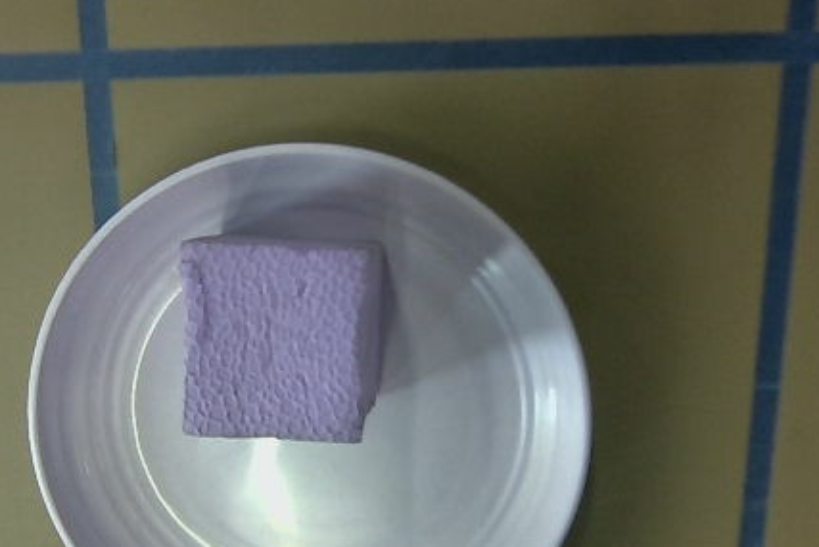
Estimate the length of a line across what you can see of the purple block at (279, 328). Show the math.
True span: about 5.9 cm
Edge pixels: (276, 437), (282, 241)
Span in pixels = sqrt((282 - 276)^2 + (437 - 241)^2) = 196 px
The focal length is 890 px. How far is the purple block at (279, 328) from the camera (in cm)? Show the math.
Depth = focal length * true span / span in pixels = 890 * 5.9 / 196 = 26.8 cm
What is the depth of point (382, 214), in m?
0.307
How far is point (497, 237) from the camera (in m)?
0.295
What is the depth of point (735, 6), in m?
0.295
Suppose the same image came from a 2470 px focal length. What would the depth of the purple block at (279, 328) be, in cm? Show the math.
Depth = focal length * true span / span in pixels = 2470 * 5.9 / 196 = 74.4 cm
